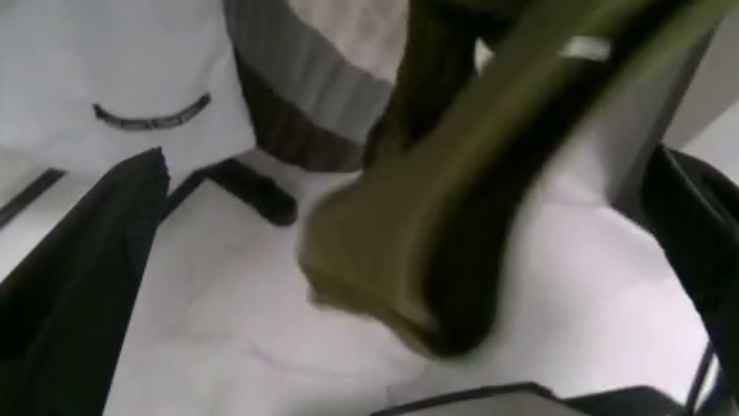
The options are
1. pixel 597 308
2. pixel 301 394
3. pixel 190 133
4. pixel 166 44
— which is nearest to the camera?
pixel 166 44

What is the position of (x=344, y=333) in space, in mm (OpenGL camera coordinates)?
(-32, -158, -782)

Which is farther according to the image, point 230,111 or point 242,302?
point 242,302

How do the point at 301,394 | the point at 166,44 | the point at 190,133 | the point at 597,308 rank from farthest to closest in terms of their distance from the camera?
the point at 597,308
the point at 301,394
the point at 190,133
the point at 166,44

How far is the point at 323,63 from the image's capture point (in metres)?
0.63

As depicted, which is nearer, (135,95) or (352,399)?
(135,95)

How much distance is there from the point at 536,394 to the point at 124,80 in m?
0.42

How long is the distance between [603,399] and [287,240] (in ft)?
1.43

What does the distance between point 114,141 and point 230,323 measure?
339 millimetres

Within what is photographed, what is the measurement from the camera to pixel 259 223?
82.6cm

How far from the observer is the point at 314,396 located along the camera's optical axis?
0.74 meters

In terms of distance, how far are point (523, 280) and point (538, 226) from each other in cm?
9.0

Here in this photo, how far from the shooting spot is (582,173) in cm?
98.7

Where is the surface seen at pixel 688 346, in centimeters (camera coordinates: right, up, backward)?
(44.8, -19.5, -87.9)

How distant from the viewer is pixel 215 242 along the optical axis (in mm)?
799

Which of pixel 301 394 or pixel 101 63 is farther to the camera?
pixel 301 394

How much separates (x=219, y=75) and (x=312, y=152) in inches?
14.47

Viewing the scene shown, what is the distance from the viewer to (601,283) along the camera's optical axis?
2.939 feet

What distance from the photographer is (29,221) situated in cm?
75.3

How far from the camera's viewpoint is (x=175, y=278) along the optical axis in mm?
766

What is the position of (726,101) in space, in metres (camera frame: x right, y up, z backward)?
(0.435, 0.130, -0.751)

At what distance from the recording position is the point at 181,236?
793 mm

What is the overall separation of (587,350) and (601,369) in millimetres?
29
